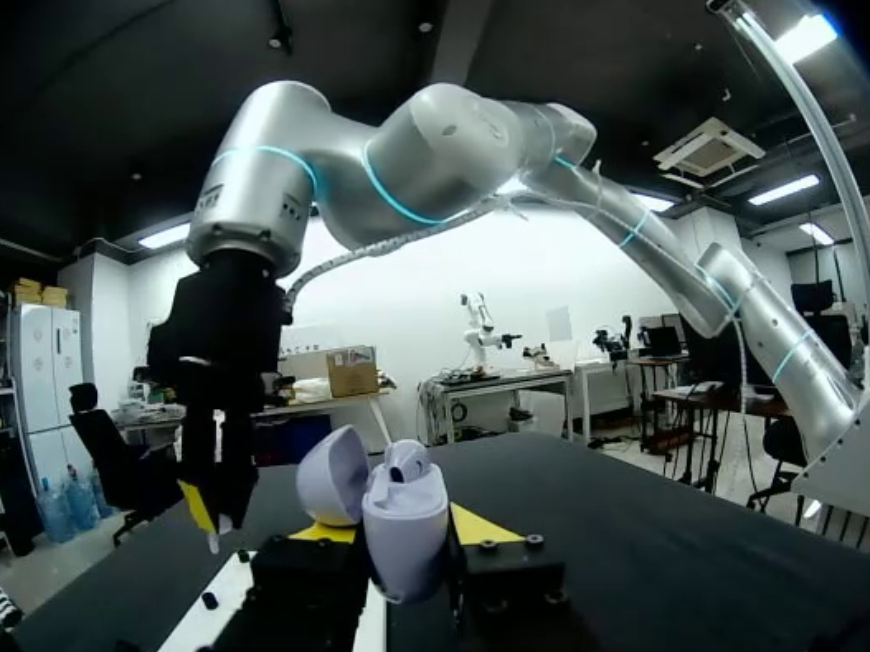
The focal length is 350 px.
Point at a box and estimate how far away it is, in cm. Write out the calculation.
Location: (352, 365)
Edges: (349, 347), (355, 394)
Apparent size = sqrt((355 - 349)^2 + (394 - 347)^2) = 47 px
Actual size ≈ 34.3 cm
Distance = focal length * actual size / apparent size = 350 * 34.3 / 47 = 255.4 cm
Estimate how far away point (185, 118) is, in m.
1.87
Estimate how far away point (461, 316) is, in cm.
315.5
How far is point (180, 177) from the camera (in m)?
2.43
